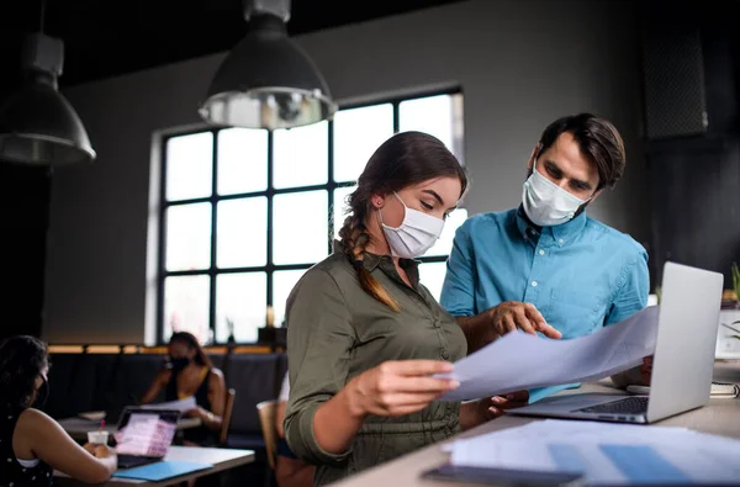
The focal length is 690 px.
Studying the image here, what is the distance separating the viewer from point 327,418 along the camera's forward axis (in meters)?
0.91

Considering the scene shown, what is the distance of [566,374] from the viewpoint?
1043 mm

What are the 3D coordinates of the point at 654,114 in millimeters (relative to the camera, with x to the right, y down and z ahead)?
(1781, -811, 4293)

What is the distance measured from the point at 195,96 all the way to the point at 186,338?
10.0 feet

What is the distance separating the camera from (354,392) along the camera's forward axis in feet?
2.73

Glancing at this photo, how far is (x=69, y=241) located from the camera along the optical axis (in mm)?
7176

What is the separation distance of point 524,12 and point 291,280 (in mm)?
2994

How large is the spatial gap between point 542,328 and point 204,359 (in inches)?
147

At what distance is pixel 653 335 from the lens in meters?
1.10

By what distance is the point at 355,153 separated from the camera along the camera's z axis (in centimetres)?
611

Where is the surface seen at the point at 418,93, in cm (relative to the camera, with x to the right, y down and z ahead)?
(42, -129, 588)

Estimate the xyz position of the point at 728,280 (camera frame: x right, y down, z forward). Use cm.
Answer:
(218, 22, 416)

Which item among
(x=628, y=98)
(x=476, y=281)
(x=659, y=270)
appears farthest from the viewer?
(x=628, y=98)

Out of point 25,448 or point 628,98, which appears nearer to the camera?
point 25,448

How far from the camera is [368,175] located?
1.34 m

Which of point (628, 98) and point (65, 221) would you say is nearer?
point (628, 98)

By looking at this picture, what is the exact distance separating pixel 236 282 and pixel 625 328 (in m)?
5.68

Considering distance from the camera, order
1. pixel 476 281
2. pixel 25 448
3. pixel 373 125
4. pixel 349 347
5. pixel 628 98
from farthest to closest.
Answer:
pixel 373 125
pixel 628 98
pixel 25 448
pixel 476 281
pixel 349 347

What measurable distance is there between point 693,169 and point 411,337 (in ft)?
12.2

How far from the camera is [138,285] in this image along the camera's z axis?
6684 millimetres

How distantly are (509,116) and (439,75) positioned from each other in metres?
0.71

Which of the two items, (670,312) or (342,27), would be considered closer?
(670,312)

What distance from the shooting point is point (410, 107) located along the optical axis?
593 cm
